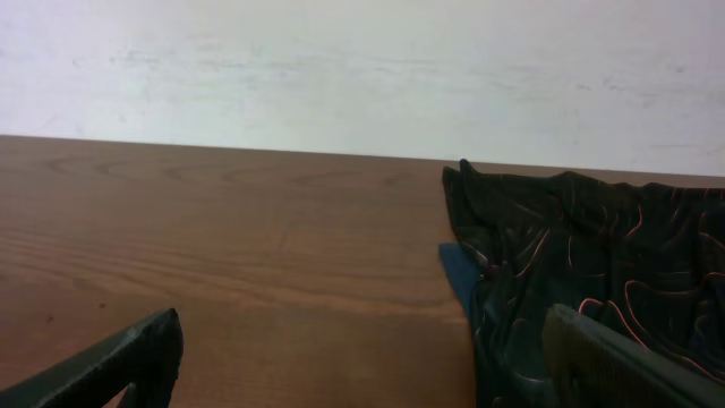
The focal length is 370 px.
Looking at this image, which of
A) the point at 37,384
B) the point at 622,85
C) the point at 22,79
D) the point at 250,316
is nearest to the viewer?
the point at 37,384

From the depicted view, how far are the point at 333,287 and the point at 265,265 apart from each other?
7.6 centimetres

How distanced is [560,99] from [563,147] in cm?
7.8

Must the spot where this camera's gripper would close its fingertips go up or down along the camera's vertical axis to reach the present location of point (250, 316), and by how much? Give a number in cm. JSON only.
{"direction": "down", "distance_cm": 6.3}

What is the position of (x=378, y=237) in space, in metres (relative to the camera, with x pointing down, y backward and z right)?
(0.040, -0.417, 0.022)

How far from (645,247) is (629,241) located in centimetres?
1.4

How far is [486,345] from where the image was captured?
0.951ft

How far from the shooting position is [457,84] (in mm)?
534

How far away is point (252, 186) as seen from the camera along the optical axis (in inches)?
20.19

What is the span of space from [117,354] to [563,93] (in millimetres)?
598

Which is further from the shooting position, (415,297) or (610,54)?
(610,54)

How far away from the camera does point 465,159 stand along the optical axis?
585 millimetres

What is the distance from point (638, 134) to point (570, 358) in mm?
608

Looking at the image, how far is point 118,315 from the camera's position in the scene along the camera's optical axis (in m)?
0.311

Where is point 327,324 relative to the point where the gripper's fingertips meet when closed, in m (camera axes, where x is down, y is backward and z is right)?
(0.068, -0.215, -0.026)

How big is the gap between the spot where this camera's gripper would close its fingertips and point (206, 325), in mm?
254

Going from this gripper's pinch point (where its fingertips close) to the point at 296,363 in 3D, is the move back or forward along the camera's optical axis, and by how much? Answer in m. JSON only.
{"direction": "forward", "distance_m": 0.182}

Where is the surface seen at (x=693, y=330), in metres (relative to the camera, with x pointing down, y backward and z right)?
(0.099, -0.283, 0.260)

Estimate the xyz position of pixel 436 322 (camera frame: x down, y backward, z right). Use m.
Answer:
(0.102, -0.313, 0.066)

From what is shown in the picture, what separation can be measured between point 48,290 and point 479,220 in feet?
1.474

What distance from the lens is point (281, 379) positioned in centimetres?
26.5

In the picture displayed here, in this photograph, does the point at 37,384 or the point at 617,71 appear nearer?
the point at 37,384

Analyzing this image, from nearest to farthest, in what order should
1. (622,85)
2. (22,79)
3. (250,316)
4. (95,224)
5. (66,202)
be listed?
(250,316) → (95,224) → (66,202) → (622,85) → (22,79)

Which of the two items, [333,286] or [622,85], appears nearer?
[333,286]

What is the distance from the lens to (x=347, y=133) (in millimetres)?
588

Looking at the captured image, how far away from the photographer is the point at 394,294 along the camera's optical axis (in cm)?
34.1

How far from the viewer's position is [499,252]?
1.264 ft
